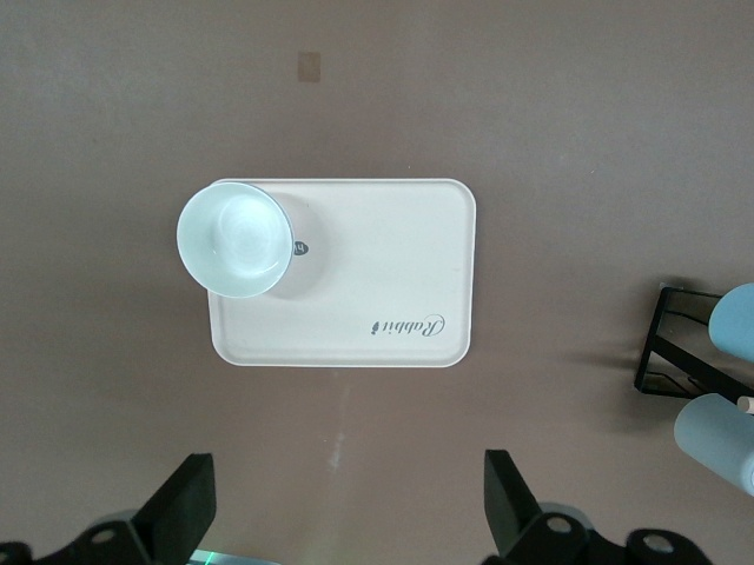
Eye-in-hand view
How far ahead, along the approach direction, is the light blue cup at (233, 228) from the gripper fingers?
1) 34.5 cm
2) 18.4 cm
1
Sideways adjustment for the light blue cup at (233, 228)?
1) left 15.1 cm
2) right 15.1 cm
1
In the tool frame, what's the up-or-down component of the offset to the light blue cup at (233, 228) from the tool axis?
1) up 9.7 cm
2) down 9.7 cm
1
